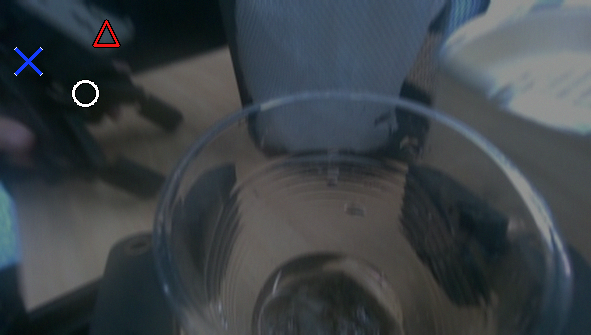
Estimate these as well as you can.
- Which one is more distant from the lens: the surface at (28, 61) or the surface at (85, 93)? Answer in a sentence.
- Of the surface at (28, 61) and the surface at (85, 93), the more distant from the viewpoint is the surface at (85, 93).
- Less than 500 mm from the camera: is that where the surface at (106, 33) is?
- Yes.
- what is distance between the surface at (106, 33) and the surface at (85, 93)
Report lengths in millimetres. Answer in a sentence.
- The surface at (106, 33) and the surface at (85, 93) sit about 52 mm from each other.
